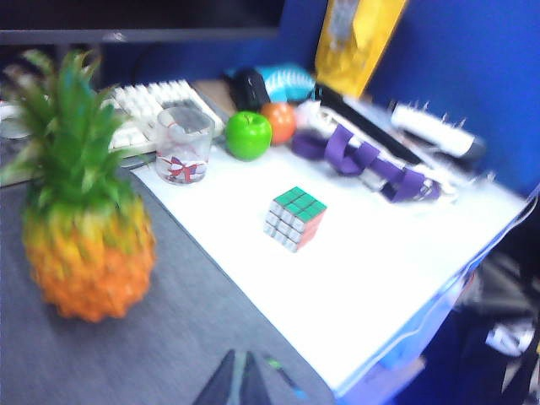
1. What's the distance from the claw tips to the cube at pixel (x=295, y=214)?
The fingertips are 0.396 m from the cube at pixel (x=295, y=214).
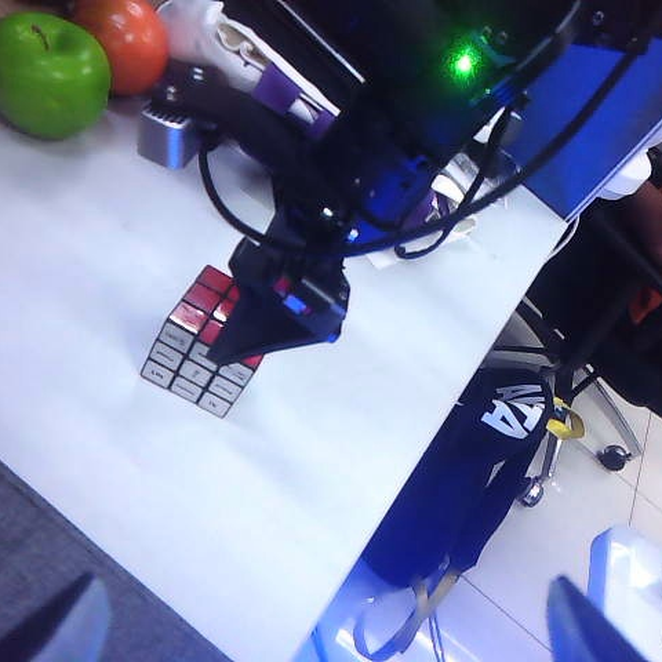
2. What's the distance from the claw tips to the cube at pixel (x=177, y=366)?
The fingertips are 0.300 m from the cube at pixel (x=177, y=366).
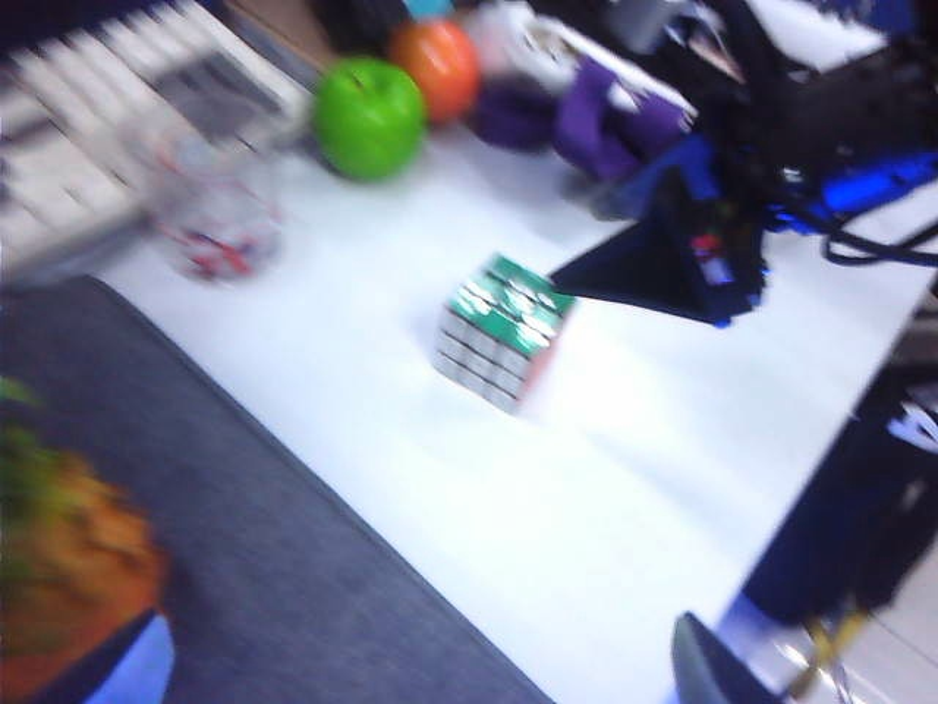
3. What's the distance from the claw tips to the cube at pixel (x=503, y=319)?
The fingertips are 0.275 m from the cube at pixel (x=503, y=319).
